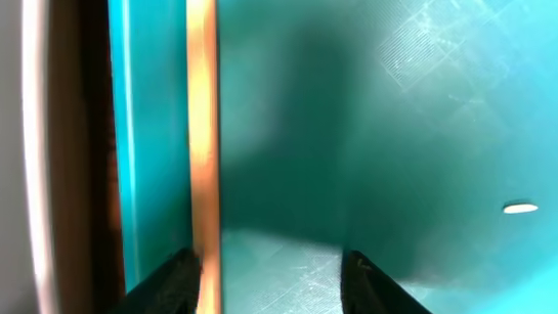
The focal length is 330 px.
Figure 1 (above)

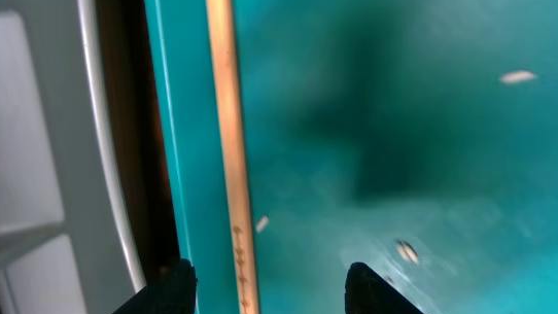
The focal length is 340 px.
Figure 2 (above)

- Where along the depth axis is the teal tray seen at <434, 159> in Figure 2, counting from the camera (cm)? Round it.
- The camera is 11 centimeters from the teal tray seen at <434, 159> in Figure 2.
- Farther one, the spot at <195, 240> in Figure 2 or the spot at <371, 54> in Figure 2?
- The spot at <195, 240> in Figure 2 is the farther one.
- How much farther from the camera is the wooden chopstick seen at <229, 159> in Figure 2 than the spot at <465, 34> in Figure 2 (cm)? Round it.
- 3 centimeters behind.
